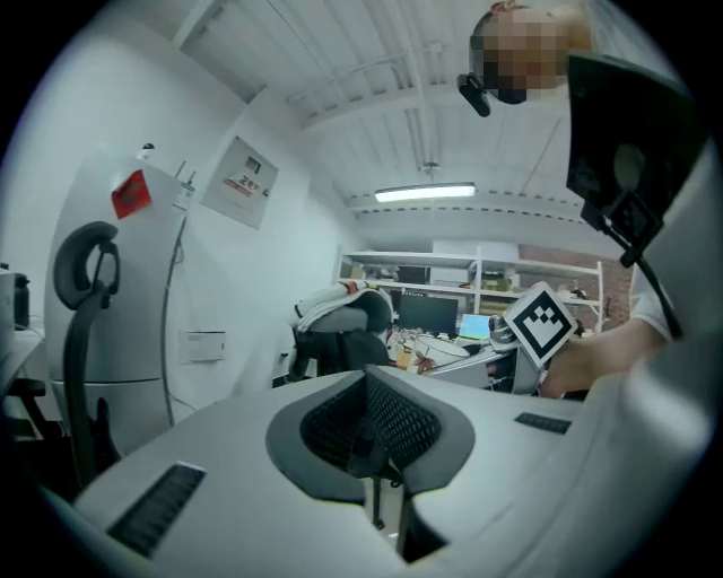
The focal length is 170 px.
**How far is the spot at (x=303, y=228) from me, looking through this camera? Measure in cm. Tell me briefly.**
The camera depth at the spot at (x=303, y=228) is 189 centimeters.

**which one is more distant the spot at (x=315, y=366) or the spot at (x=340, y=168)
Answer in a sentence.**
Of the spot at (x=315, y=366) and the spot at (x=340, y=168), the one farther from the camera is the spot at (x=340, y=168).

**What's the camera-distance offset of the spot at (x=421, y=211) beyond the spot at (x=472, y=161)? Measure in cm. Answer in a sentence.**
In this image, the spot at (x=421, y=211) is behind the spot at (x=472, y=161) by roughly 133 centimeters.

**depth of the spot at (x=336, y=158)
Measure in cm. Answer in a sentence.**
Seen from the camera, the spot at (x=336, y=158) lies at a depth of 192 centimeters.

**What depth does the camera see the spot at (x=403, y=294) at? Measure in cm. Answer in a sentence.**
The picture puts the spot at (x=403, y=294) at a depth of 186 centimeters.

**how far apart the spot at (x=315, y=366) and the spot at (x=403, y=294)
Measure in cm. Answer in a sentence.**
The distance from the spot at (x=315, y=366) to the spot at (x=403, y=294) is 116 centimeters.

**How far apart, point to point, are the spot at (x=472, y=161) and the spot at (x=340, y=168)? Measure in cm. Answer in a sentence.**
The segment joining the spot at (x=472, y=161) and the spot at (x=340, y=168) has a length of 172 centimeters.

